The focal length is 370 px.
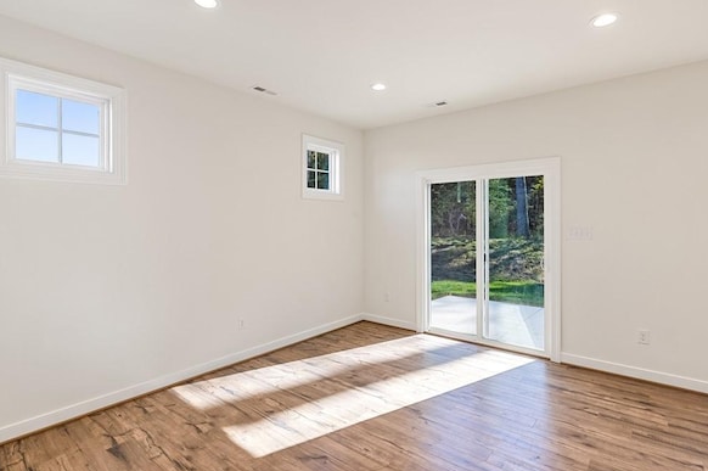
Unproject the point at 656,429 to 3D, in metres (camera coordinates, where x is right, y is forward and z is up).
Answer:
(2.09, 2.50, -1.34)

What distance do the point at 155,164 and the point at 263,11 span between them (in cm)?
162

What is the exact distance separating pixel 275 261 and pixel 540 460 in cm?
307

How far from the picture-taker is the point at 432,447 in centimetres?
234

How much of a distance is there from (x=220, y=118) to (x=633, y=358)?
14.9 feet

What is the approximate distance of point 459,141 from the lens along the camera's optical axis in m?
4.50

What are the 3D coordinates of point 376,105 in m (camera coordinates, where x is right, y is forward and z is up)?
(0.27, 4.29, 1.51)

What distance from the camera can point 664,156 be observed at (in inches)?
126

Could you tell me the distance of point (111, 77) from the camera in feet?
9.68

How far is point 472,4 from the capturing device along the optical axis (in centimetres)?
229

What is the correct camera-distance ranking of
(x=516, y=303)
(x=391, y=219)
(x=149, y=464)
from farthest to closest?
(x=391, y=219) → (x=516, y=303) → (x=149, y=464)

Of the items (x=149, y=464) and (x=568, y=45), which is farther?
(x=568, y=45)

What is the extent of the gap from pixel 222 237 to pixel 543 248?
3364 mm

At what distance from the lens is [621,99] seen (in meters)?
3.40

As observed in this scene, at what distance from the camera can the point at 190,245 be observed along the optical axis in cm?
345

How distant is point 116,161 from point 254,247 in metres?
1.51

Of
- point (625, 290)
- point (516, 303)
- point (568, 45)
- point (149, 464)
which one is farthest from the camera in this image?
point (516, 303)

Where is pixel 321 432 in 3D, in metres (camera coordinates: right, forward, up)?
(-0.22, 2.54, -1.36)

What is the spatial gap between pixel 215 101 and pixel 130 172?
1.10 meters

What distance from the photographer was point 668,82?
3.18 meters

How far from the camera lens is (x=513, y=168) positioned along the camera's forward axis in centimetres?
407

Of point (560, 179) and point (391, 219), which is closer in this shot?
point (560, 179)
